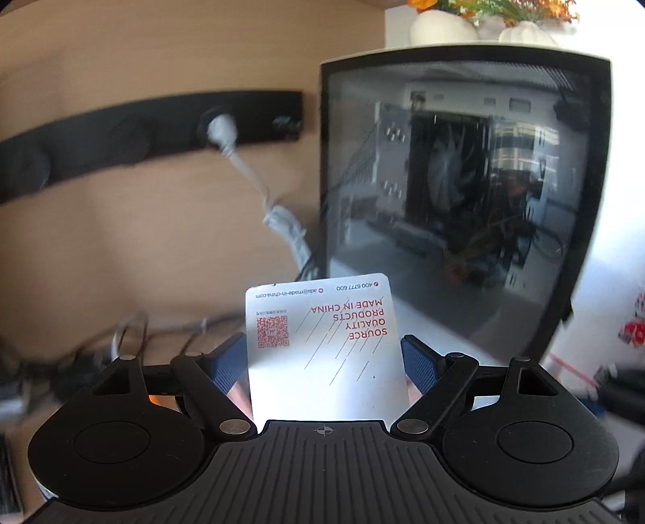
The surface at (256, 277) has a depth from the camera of 0.51 metres.
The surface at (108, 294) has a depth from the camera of 0.37 metres.
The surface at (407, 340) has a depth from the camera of 0.13 metres.
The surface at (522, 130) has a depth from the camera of 0.24 metres.
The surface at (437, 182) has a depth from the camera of 0.29 metres.
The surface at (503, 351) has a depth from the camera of 0.25 metres.
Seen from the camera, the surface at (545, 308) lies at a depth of 0.20 metres.
